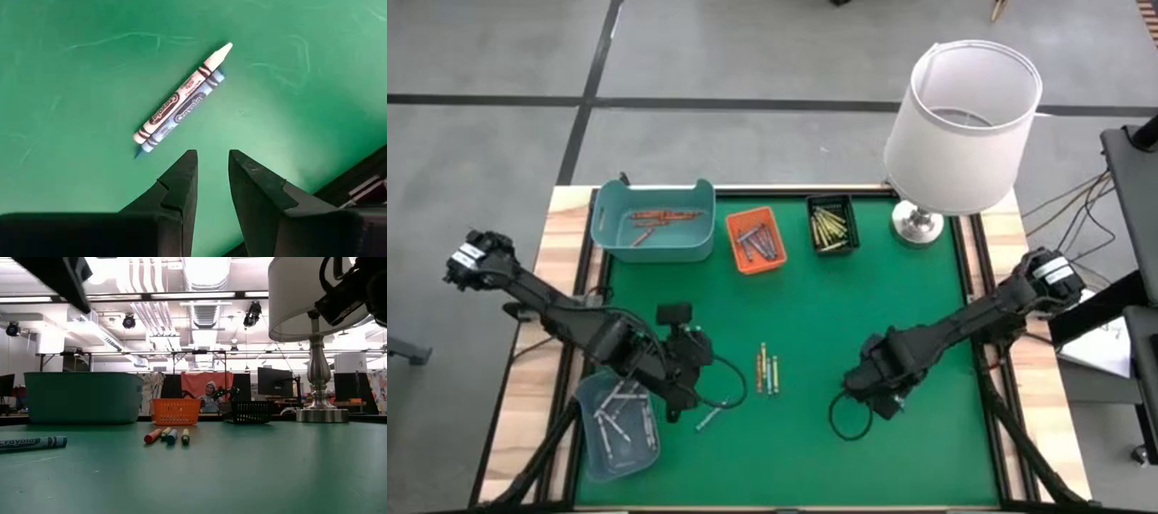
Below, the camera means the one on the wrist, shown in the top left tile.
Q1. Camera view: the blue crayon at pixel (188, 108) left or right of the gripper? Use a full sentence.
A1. To line up with the blue crayon at pixel (188, 108), the gripper must shift left.

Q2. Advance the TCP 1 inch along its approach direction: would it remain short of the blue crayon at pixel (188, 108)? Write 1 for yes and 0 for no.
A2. 1

